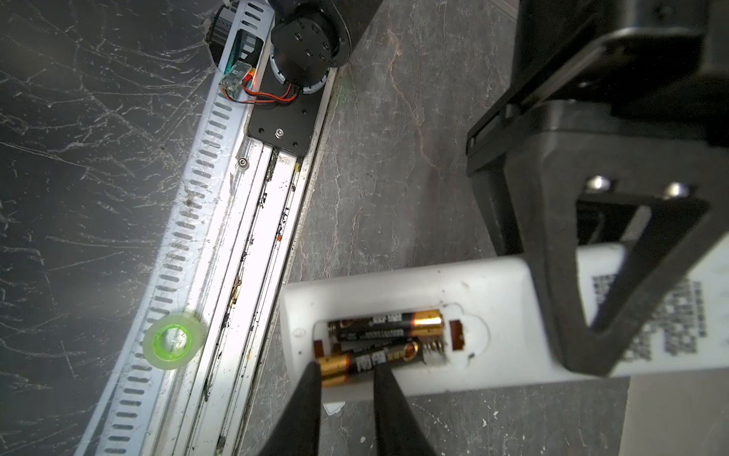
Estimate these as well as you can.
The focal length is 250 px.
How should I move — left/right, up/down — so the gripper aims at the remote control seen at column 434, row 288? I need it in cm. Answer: About 3.6 centimeters right and 2.2 centimeters up.
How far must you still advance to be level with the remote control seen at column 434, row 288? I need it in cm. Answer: 1.9 centimeters.
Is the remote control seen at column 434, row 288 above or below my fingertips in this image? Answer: In the image, the remote control seen at column 434, row 288 is above the fingertips.
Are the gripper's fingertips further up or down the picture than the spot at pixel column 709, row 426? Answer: The gripper's fingertips are further up in the picture.
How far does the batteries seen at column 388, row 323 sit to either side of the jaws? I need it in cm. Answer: Probably 1.7 centimeters right.
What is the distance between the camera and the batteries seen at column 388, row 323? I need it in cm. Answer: About 10.2 centimeters.
